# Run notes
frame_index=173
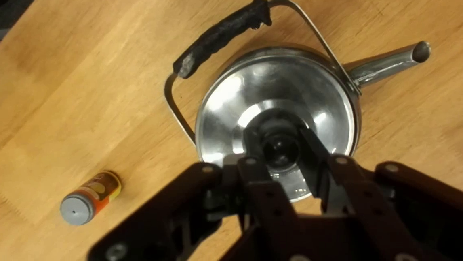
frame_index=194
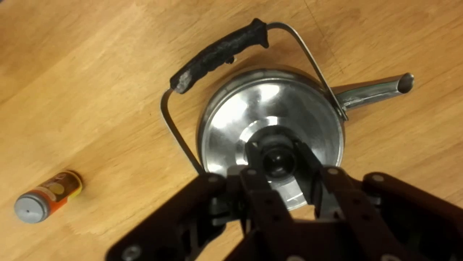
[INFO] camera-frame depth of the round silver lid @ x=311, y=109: 17.0 cm
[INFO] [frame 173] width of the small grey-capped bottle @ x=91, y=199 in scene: 2.7 cm
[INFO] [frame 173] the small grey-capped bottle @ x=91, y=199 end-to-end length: 5.7 cm
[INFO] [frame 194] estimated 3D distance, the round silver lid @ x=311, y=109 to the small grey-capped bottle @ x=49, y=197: 22.9 cm
